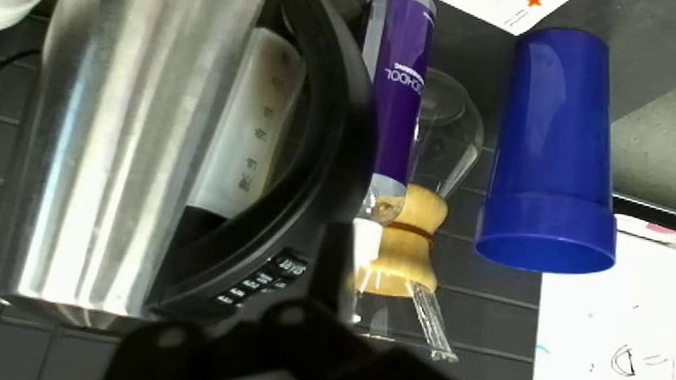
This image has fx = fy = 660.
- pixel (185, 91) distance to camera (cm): 34.6
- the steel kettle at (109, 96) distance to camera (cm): 34.8
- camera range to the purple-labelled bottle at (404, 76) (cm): 39.6
